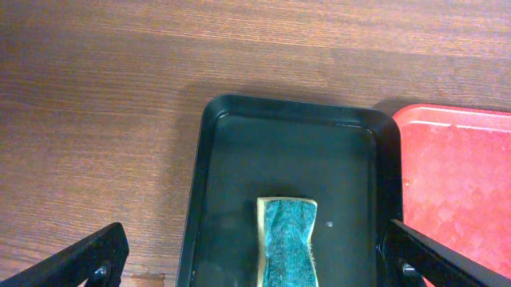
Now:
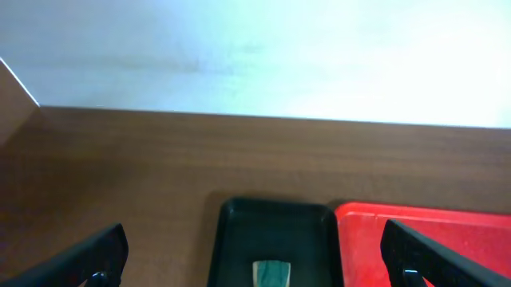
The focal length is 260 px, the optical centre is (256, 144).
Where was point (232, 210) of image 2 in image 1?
[224, 114]
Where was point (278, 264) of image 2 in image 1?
[298, 204]
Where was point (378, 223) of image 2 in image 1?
[455, 139]
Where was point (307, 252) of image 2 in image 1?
[342, 180]
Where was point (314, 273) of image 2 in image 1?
[351, 212]
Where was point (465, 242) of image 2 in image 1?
out of view
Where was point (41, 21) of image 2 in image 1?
out of view
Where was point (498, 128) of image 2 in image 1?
out of view
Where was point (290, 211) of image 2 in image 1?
[319, 117]
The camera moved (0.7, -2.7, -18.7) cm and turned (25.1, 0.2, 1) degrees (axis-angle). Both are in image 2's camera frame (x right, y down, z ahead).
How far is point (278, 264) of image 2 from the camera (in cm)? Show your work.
In image 1: (298, 204)
Lens distortion: small
Without the rotation = (298, 204) rotated by (-25.1, -0.2, -1) degrees = (309, 347)
Parallax in y = 347 - 264 = 83 px
Pixels from centre = 347 - 144 = 203 px
Depth = (focal length * move down - pixels from centre * move ahead) / parallax = (260 * (-2.7) - 203 * (-18.7)) / 83 = (-702 - (-3796.1)) / 83 = 3094.1 / 83 = 37.3 cm
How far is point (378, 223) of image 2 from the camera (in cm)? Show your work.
In image 1: (455, 139)
Lens distortion: small
Without the rotation = (455, 139) rotated by (-25.1, -0.2, -1) degrees = (472, 256)
Parallax in x = 472 - 378 = 94 px
Pixels from centre = 472 - 256 = 216 px
Depth = (focal length * move right - pixels from centre * move ahead) / parallax = (260 * 0.7 - 216 * (-18.7)) / 94 = (182 - (-4039.2)) / 94 = 4221.2 / 94 = 44.9 cm
